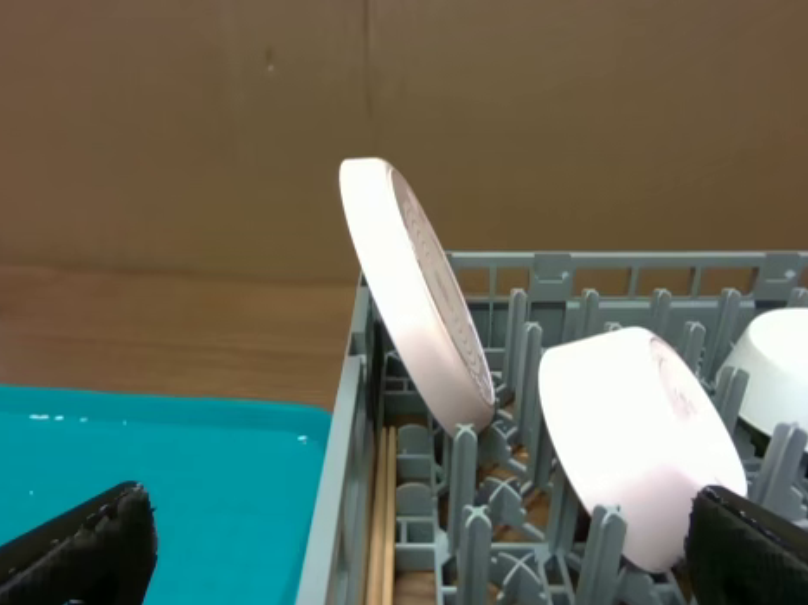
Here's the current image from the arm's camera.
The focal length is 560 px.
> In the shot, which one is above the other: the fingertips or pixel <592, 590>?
The fingertips
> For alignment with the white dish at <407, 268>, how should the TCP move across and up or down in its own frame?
0.7 centimetres left and 2.0 centimetres down
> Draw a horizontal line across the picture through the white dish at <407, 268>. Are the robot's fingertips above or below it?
Below
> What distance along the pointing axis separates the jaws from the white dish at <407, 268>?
Roughly 17.3 centimetres
